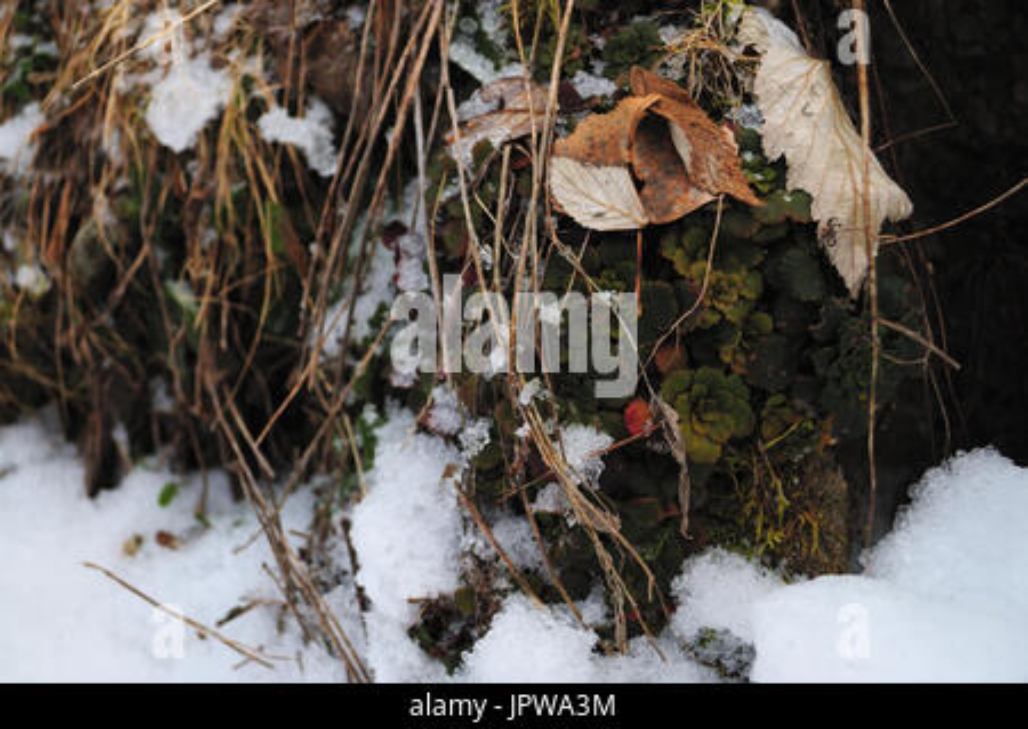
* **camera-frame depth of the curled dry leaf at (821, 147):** 12.5 inches
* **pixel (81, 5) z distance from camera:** 16.7 inches
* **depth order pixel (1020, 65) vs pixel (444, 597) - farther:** pixel (1020, 65)
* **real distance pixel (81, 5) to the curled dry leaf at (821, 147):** 11.0 inches
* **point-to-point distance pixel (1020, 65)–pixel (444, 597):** 10.8 inches
